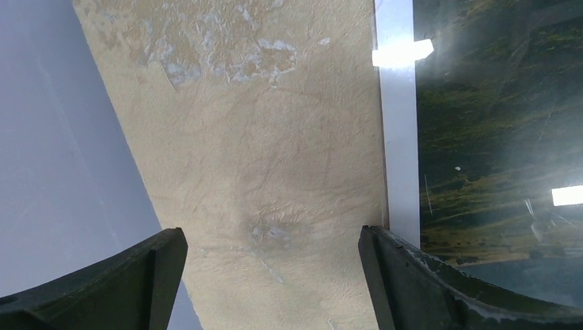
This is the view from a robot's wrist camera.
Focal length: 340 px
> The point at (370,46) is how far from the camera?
approximately 12.7 cm
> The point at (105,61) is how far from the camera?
approximately 19.0 cm
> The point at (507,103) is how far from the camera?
approximately 11.2 cm
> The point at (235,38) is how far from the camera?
approximately 15.0 cm
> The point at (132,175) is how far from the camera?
approximately 21.5 cm
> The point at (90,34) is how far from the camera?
approximately 18.9 cm
